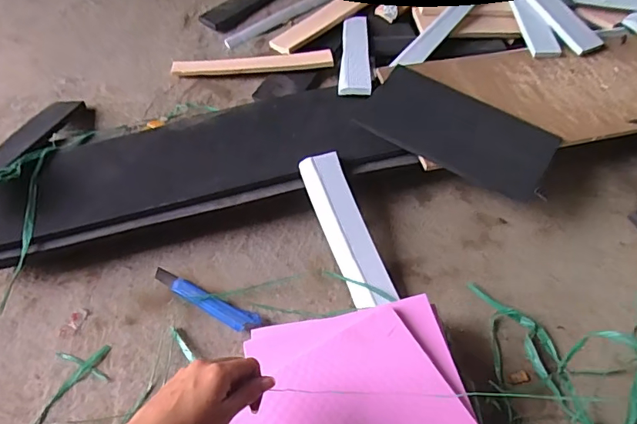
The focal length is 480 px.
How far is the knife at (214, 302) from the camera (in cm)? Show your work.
Opposite edges: (155, 273), (264, 326)
Physical size across the line of sight: about 16.2 cm
Size in pixels = sqrt((264 - 155)^2 + (326 - 273)^2) = 121 px
Distance = focal length * physical size / size in pixels = 480 * 16.2 / 121 = 64.3 cm
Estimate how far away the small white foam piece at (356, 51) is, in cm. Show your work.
Opposite edges: (354, 16), (354, 95)
Physical size across the line of sight: about 14.0 cm
Size in pixels = 95 - 16 = 79 px
Distance = focal length * physical size / size in pixels = 480 * 14.0 / 79 = 85.1 cm
